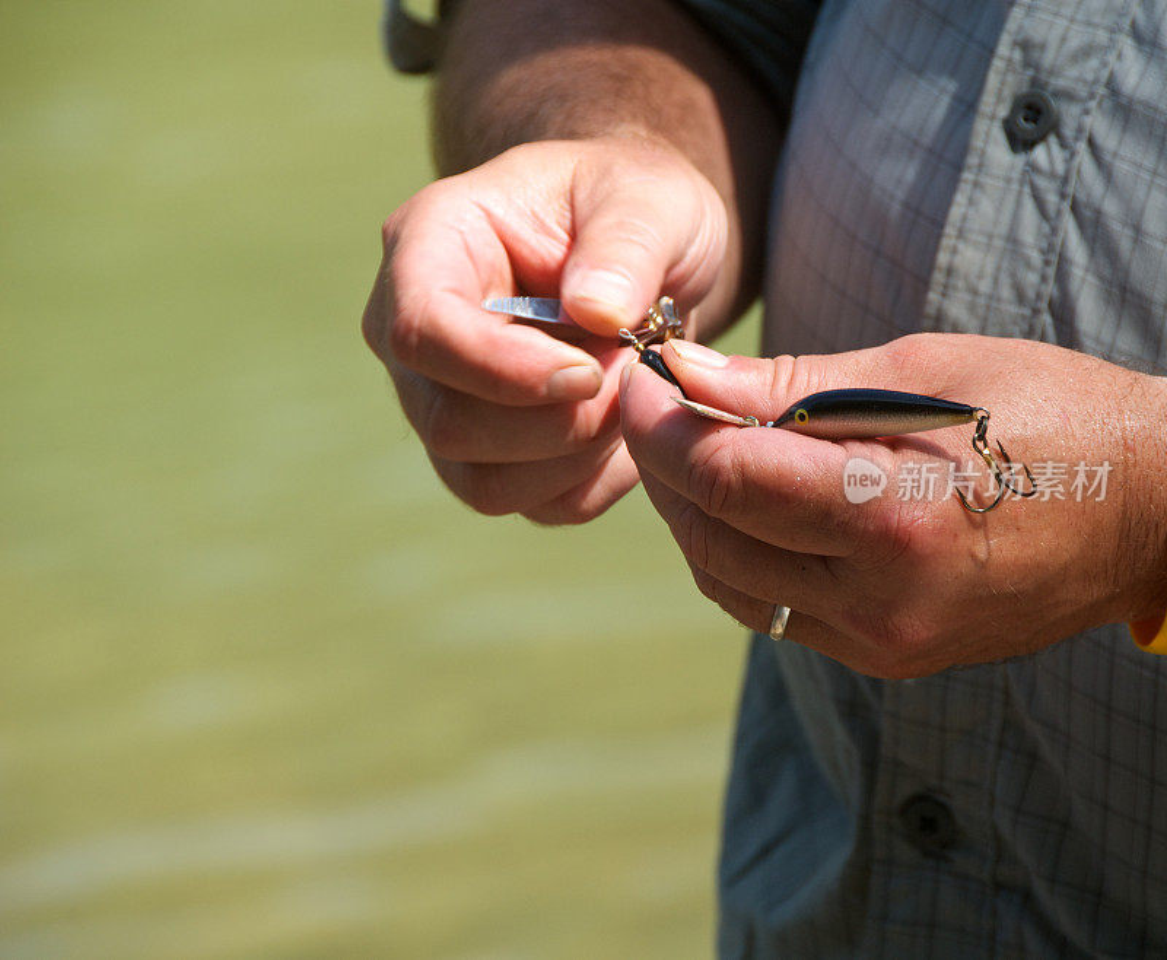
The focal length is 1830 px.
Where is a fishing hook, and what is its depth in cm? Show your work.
Pixel: (994, 467)
Endpoints: (979, 407), (999, 504)
Size in pixels = sqrt((999 - 979)^2 + (504 - 407)^2) = 99 px
Physical size ≈ 2.1 cm
Depth = focal length * physical size / size in pixels = 1830 * 2.1 / 99 = 38.8 cm
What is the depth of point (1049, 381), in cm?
39.6
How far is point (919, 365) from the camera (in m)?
0.412
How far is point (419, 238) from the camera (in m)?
0.471
